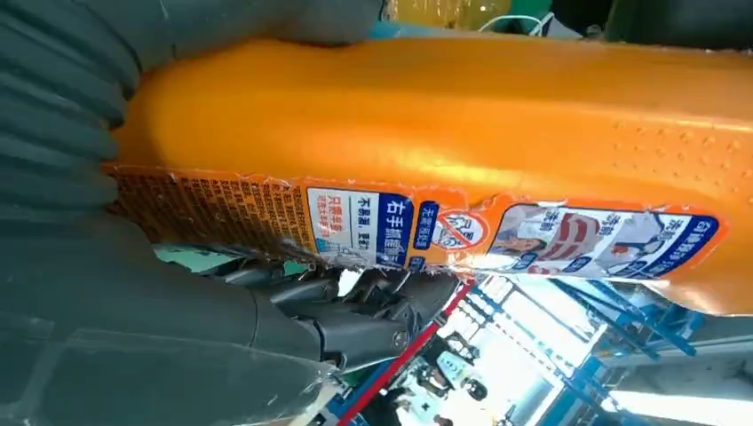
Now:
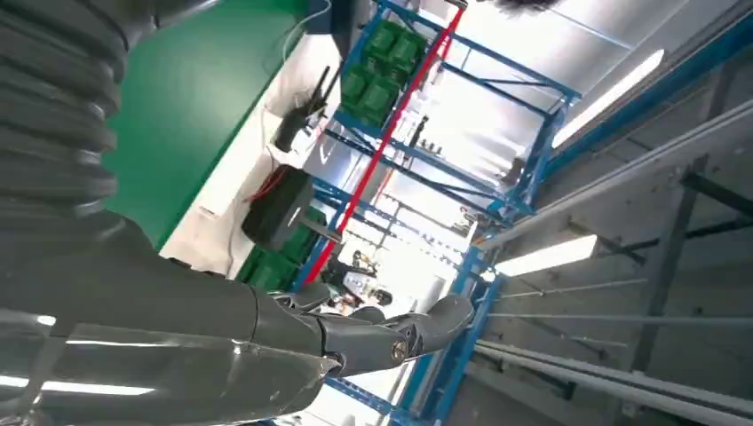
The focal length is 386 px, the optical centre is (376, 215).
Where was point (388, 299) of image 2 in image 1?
[482, 393]
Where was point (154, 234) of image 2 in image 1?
hidden
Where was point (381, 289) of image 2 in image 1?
[476, 380]
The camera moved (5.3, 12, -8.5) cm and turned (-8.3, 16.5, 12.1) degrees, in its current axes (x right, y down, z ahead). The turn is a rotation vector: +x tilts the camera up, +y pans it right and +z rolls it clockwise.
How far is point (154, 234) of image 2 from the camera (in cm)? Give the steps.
In image 1: hidden, so can't triangulate
Estimated depth ≈ 70.3 cm
